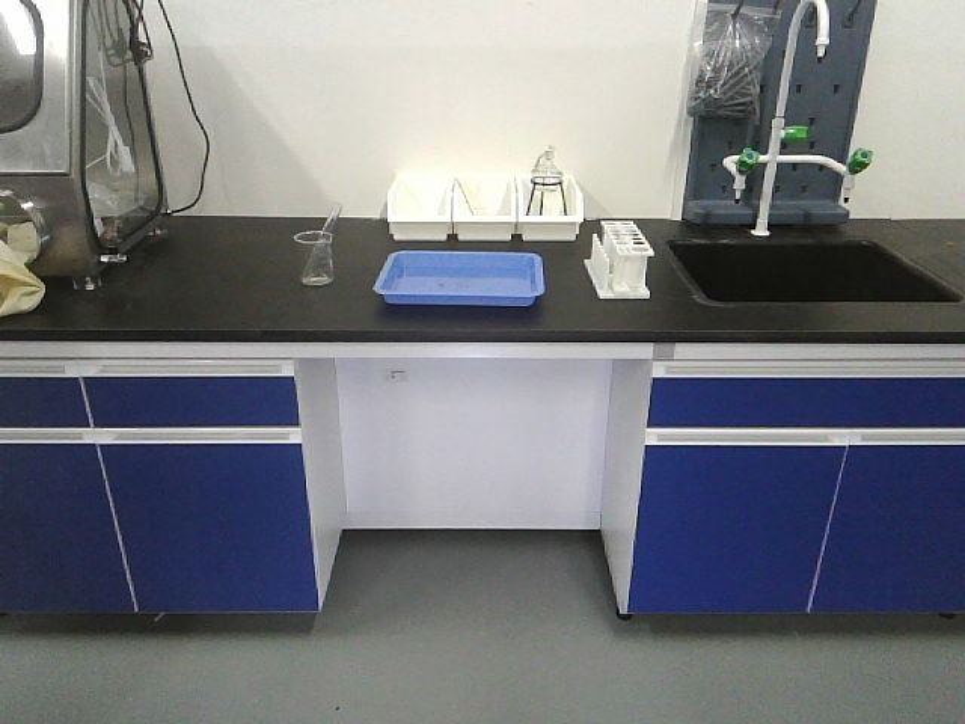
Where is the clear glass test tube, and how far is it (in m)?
(335, 205), 1.969 m
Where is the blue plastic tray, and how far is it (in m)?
(444, 273), 1.624 m
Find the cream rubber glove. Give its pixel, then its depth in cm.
(21, 290), 138.2 cm
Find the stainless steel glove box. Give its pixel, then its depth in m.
(82, 171), 1.393 m
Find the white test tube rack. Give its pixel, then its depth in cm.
(617, 266), 147.3 cm
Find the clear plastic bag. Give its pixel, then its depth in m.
(730, 41), 1.777 m
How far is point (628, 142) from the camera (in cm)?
190.4
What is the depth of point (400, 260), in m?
1.621
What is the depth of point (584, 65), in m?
1.834
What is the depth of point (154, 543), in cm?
157.0
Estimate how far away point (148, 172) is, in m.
1.957
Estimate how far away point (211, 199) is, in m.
1.986
